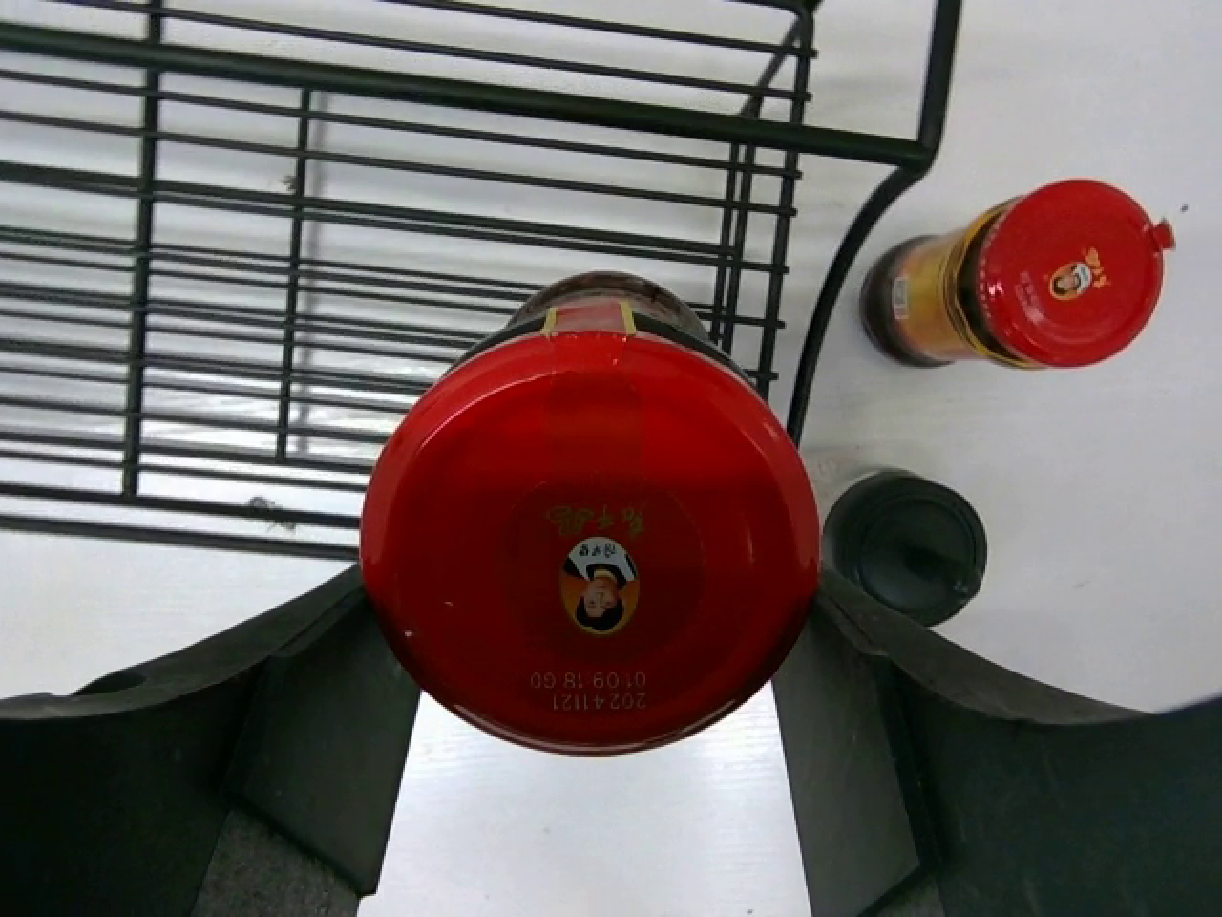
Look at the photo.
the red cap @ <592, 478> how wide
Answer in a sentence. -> I'd say 2.6 inches.
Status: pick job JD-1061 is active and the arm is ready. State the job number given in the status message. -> The job number is JD-1061.
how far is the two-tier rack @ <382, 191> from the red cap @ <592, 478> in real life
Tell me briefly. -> Somewhere around 12.9 inches.
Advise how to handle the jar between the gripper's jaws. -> Grip firmly and keep it upright.
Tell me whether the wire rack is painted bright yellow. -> No, it's black.
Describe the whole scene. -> A dark gripper holds a jar with a shiny red lid, seen from above, next to a black wire rack on a white surface. To the right stand another red-lidded jar and a container with a black top.
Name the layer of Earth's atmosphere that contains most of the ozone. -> The stratosphere.
